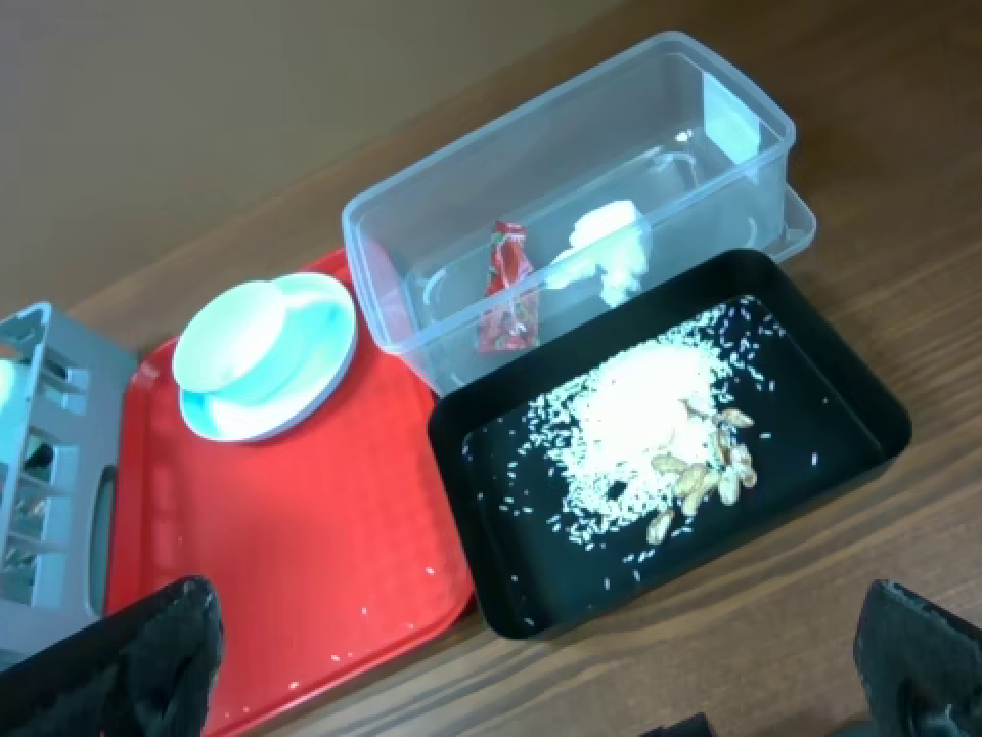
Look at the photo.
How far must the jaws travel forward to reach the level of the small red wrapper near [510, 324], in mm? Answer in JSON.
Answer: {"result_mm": 358}
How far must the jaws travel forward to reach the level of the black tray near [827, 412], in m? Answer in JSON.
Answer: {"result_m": 0.300}
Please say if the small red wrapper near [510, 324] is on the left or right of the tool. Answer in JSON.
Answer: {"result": "left"}
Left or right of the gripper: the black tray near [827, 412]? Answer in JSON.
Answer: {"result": "right"}
